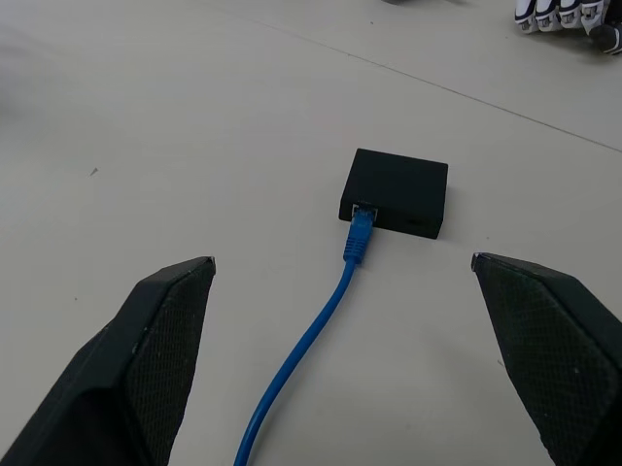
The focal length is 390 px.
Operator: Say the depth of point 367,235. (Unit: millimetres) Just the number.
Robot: 190
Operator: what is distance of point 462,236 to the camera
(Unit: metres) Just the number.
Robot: 0.200
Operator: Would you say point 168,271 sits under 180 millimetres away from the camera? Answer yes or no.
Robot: Yes.
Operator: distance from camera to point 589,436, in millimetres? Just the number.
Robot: 61
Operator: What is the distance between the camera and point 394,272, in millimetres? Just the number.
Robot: 185
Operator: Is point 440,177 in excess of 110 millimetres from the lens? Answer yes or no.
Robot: Yes.
